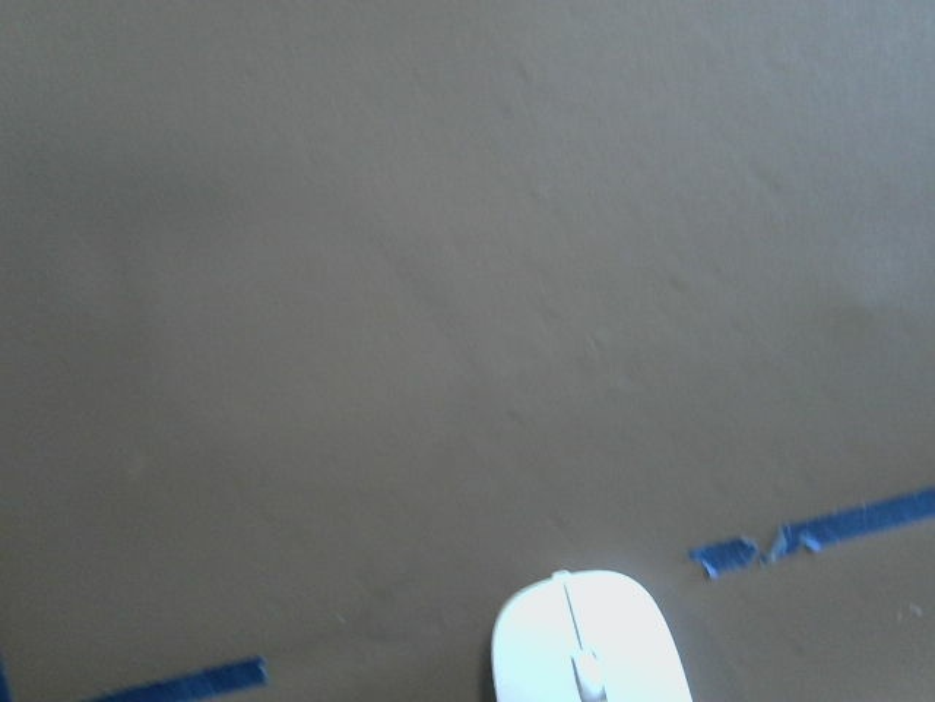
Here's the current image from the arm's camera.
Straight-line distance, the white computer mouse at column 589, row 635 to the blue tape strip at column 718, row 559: 5.2 cm.
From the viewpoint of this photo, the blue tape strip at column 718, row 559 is 22.2 cm away.
